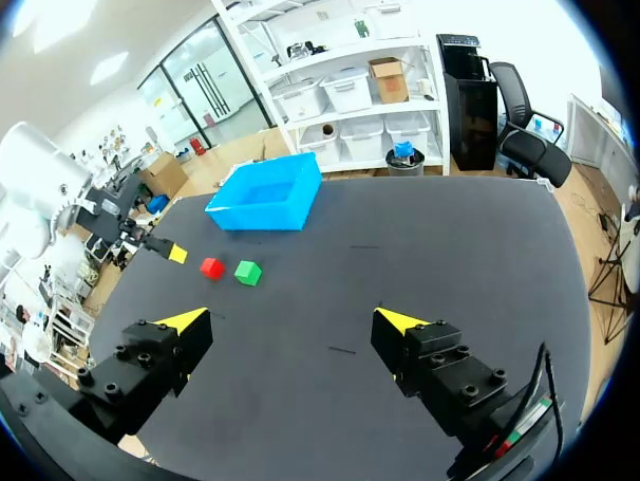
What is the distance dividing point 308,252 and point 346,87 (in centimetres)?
115.6

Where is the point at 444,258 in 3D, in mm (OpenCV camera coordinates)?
(177, 26, 283)

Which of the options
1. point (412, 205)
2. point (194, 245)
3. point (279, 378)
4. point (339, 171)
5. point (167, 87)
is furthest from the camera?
point (167, 87)

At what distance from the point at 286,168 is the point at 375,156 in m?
1.154

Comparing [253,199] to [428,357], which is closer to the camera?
[428,357]

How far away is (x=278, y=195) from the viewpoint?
1.684 ft

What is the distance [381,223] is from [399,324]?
28.9 centimetres

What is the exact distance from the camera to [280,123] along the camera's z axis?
4.660 feet

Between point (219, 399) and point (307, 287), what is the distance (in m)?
0.222

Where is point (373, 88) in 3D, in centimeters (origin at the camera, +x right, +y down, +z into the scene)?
(38.4, -102.0, 122.7)

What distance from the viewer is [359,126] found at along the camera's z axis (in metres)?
1.472

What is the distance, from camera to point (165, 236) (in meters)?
0.590

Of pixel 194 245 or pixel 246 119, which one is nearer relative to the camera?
pixel 194 245

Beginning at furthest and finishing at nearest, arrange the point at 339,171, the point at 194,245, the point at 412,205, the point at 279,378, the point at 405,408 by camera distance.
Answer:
the point at 339,171 > the point at 194,245 > the point at 412,205 > the point at 279,378 > the point at 405,408

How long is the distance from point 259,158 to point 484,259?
2.225 m

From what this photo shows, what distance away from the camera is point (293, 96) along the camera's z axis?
3.966ft

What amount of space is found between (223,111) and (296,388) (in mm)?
4177

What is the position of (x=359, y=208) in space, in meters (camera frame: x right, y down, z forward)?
(0.073, -0.058, 0.403)

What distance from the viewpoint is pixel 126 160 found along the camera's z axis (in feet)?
9.705

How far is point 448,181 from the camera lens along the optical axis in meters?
0.371

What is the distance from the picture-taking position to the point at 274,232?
0.434 meters

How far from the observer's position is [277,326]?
30.1 cm

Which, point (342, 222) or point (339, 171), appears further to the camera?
point (339, 171)
